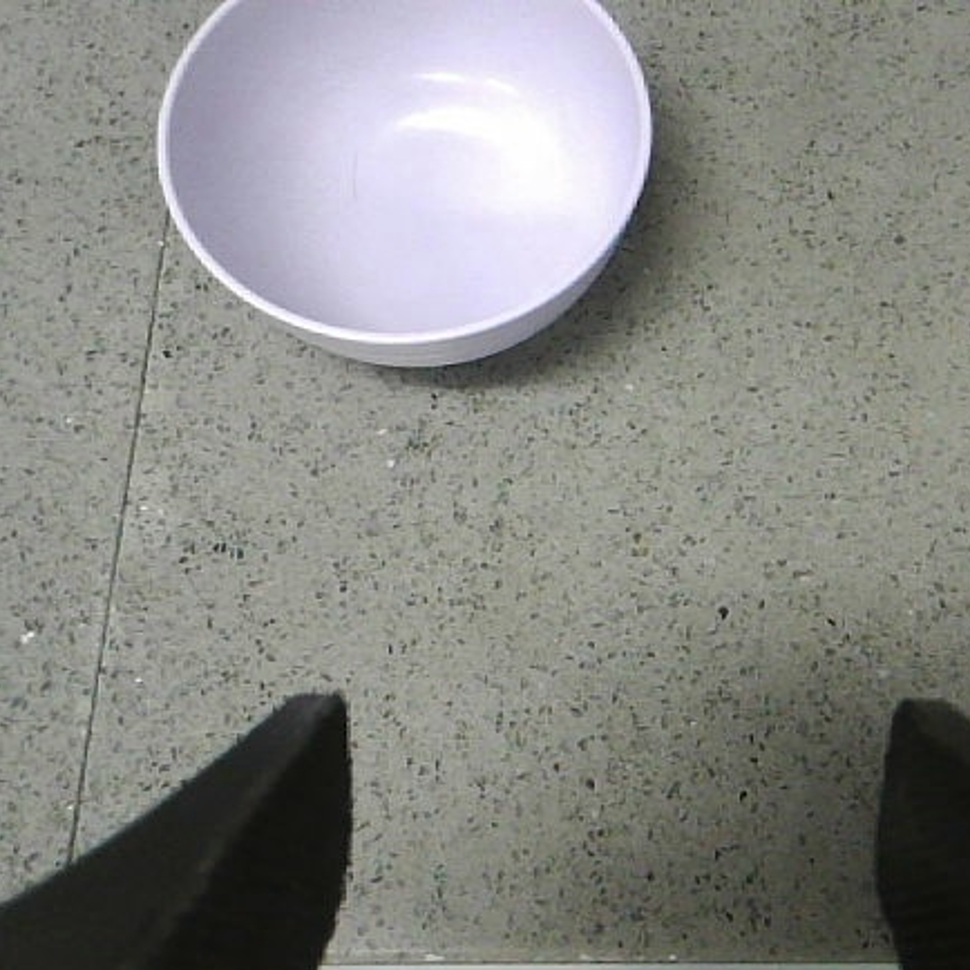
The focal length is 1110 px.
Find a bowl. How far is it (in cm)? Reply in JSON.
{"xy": [401, 170], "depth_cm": 35.0}
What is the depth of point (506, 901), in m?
0.291
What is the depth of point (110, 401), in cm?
33.5
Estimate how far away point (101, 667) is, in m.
0.309
